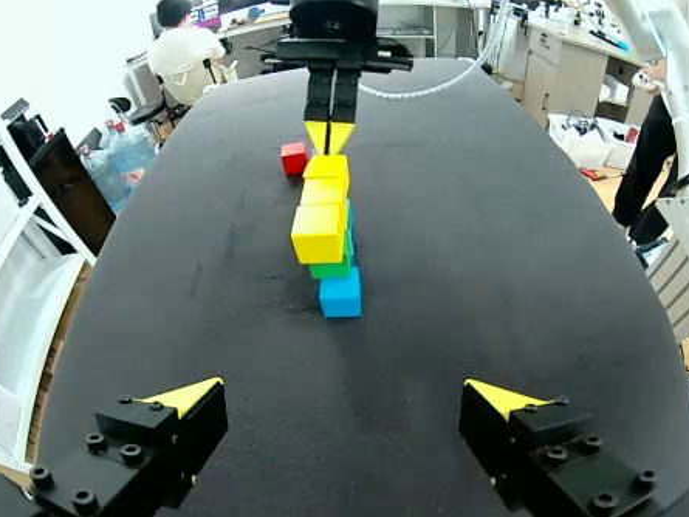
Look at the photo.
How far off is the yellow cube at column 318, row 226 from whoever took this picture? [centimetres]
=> Around 21.1 centimetres
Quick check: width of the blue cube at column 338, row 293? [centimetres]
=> Around 3.1 centimetres
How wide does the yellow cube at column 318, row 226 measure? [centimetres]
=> Around 3.4 centimetres
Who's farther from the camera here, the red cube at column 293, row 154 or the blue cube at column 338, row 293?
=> The red cube
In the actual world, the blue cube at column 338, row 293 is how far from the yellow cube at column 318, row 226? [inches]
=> Around 2.4 inches
